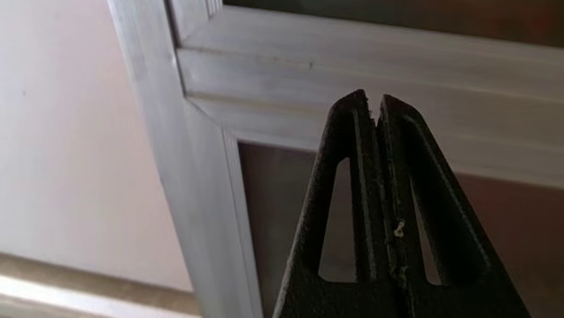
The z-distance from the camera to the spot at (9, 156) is 91.4 centimetres.
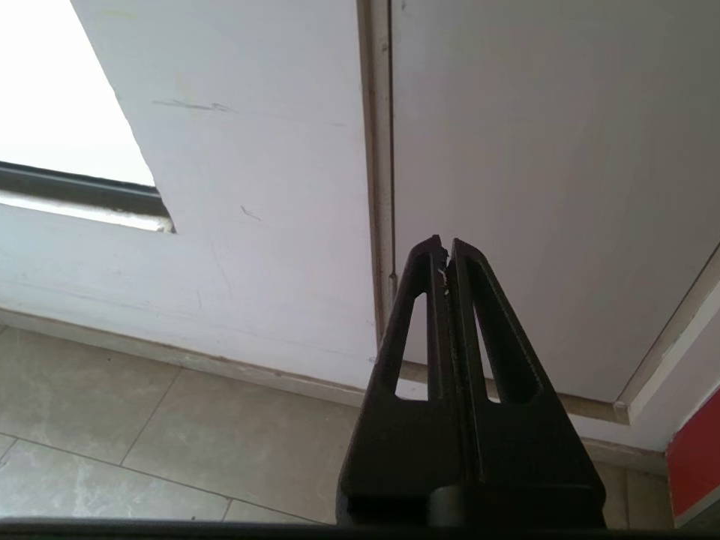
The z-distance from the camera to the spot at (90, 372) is 140.2 centimetres.
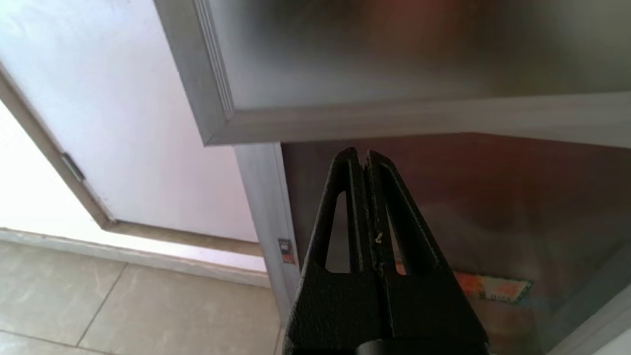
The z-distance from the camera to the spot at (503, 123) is 31.2 centimetres.
